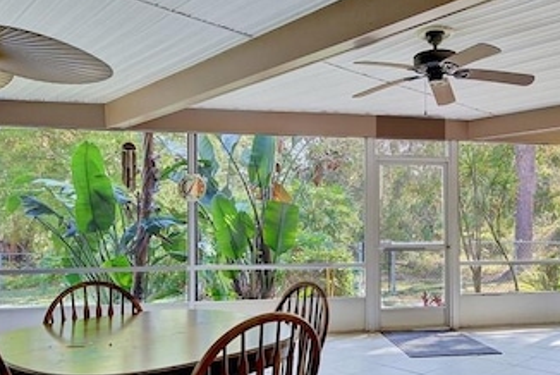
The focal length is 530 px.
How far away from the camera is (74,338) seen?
2.54 meters

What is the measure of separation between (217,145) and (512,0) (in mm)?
4133

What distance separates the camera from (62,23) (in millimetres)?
3313

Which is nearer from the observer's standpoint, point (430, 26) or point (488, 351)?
point (430, 26)

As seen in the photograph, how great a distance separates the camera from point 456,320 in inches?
242

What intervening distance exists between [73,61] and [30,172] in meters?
4.46

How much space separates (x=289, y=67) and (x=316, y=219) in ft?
10.9

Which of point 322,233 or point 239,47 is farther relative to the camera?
point 322,233

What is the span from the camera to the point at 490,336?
18.6ft

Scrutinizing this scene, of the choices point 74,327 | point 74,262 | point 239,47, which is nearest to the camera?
point 74,327

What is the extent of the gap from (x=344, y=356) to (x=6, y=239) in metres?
3.64

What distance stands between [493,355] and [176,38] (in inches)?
156

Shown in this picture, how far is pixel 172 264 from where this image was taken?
6.12m

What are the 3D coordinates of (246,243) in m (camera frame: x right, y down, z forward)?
(-0.34, 0.63, 6.00)

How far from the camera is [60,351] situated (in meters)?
2.25

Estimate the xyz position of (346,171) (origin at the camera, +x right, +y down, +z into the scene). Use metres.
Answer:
(0.81, -0.19, 6.33)

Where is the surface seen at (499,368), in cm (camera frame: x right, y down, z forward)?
(194, 160, 441)

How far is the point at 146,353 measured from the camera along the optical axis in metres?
2.18

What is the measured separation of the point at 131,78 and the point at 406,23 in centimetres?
265

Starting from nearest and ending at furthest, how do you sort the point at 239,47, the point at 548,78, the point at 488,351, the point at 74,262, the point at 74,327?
1. the point at 74,327
2. the point at 239,47
3. the point at 548,78
4. the point at 488,351
5. the point at 74,262

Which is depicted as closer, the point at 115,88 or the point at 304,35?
the point at 304,35

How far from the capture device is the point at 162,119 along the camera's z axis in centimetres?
571

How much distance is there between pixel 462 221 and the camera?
20.9 feet
